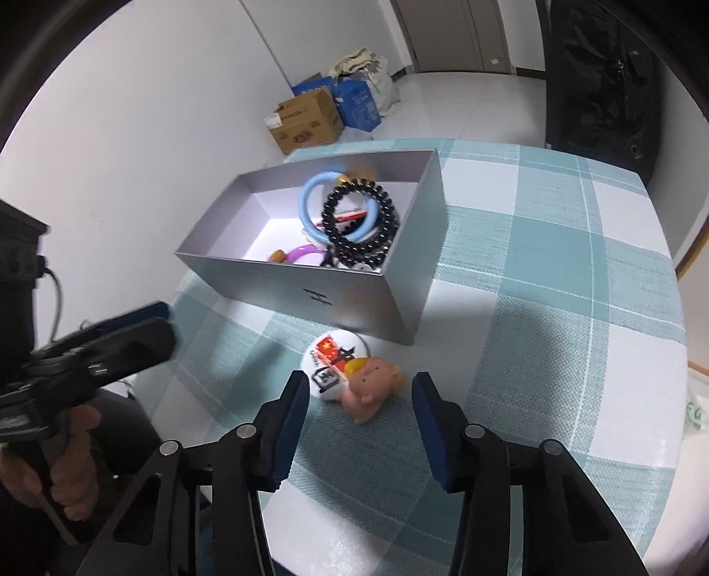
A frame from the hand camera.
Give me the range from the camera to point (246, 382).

0.169 m.

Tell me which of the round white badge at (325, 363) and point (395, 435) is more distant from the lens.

The round white badge at (325, 363).

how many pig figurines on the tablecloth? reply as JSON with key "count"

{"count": 1}

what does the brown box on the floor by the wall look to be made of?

cardboard

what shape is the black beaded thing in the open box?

It's ring-shaped, a loop of round beads.

